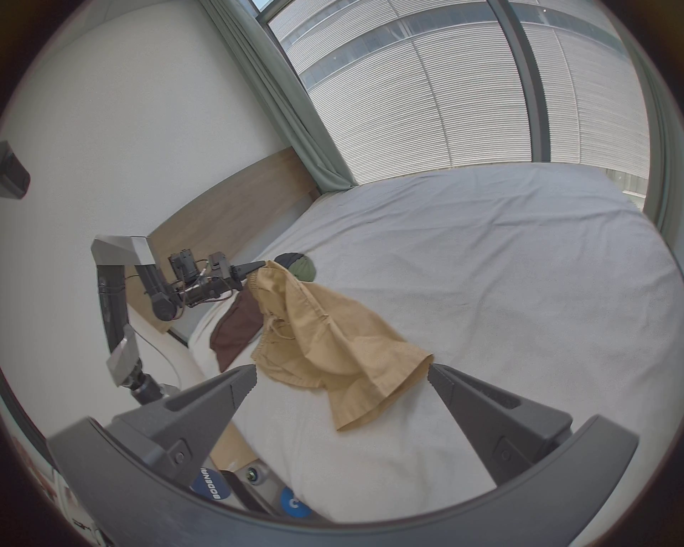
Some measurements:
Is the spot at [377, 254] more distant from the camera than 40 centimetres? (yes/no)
yes

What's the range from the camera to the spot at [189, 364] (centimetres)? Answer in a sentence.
The estimated depth of the spot at [189, 364] from the camera is 70.5 centimetres.

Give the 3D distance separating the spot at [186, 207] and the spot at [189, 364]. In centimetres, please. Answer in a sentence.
Between the spot at [186, 207] and the spot at [189, 364], the distance is 80.8 centimetres.

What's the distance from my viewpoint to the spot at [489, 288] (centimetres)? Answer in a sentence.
Measured from the camera, the spot at [489, 288] is 32.9 centimetres away.

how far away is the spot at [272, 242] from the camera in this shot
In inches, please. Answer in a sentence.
The camera is separated from the spot at [272, 242] by 47.3 inches.

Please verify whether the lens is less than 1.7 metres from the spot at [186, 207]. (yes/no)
yes

